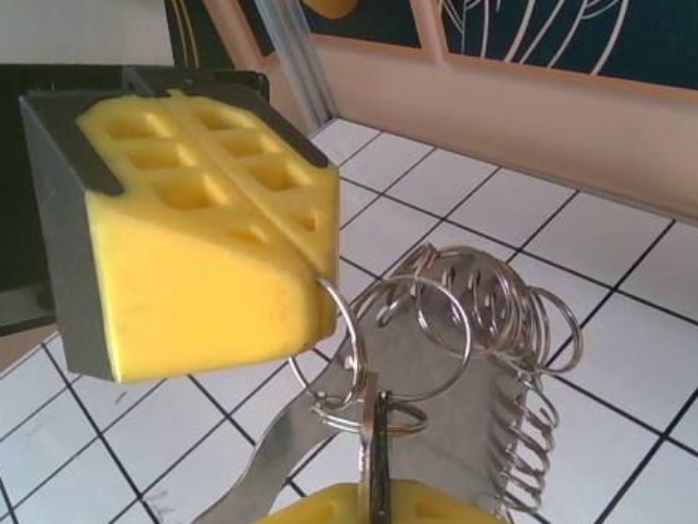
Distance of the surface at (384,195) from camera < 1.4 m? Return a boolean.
True

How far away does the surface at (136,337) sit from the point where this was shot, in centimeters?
9.8 cm

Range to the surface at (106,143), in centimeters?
10.7 cm

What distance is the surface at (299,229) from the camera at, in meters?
0.101 m

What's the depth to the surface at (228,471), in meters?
0.490 m

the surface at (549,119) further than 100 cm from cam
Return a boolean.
False

